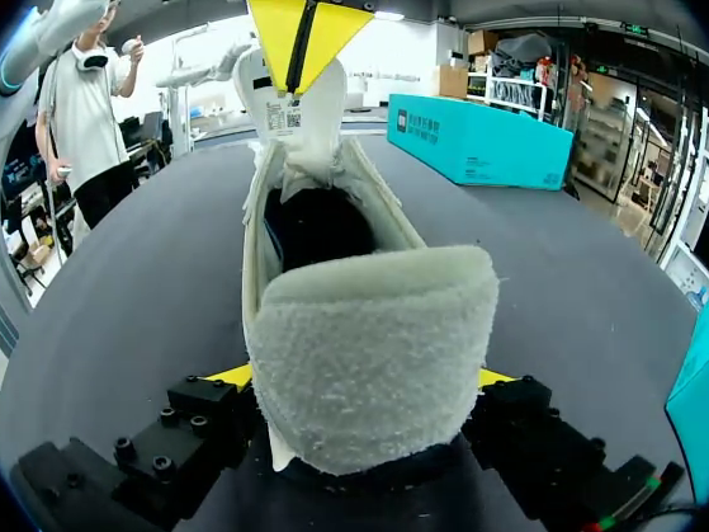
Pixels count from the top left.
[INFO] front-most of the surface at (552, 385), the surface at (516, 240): The surface at (552, 385).
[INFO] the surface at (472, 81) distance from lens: 3.436 metres.
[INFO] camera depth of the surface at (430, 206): 0.327 metres.
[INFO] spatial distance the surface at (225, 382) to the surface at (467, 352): 0.073 metres.
